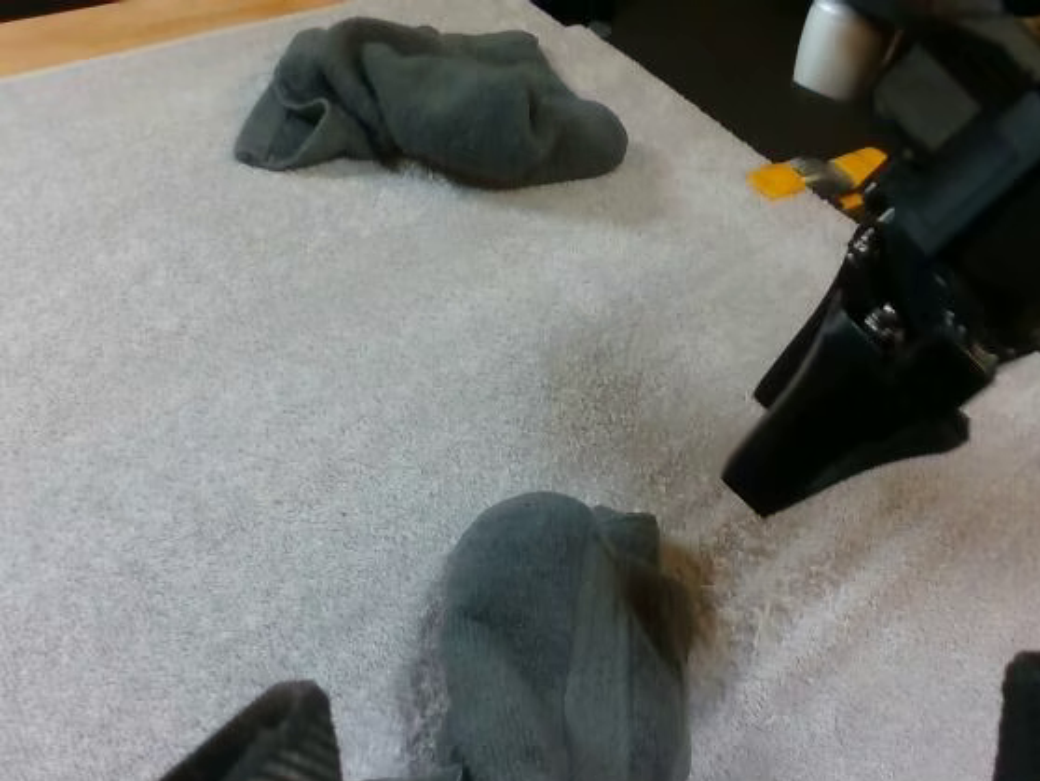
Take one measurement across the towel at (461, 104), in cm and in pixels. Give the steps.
Physical size ≈ 19.4 cm
Edge pixels: (268, 89), (615, 116)
Apparent size = √((615 − 268)² + (116 − 89)²) = 348 px
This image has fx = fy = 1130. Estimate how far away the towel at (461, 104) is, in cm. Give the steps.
Depth = focal length × physical size ÷ apparent size = 1130 × 19.4 ÷ 348 = 63.0 cm
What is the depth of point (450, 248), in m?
0.594
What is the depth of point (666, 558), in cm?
49.1
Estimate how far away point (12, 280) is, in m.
0.499
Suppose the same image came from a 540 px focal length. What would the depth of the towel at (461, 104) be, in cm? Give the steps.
Depth = focal length × physical size ÷ apparent size = 540 × 19.4 ÷ 348 = 30.1 cm
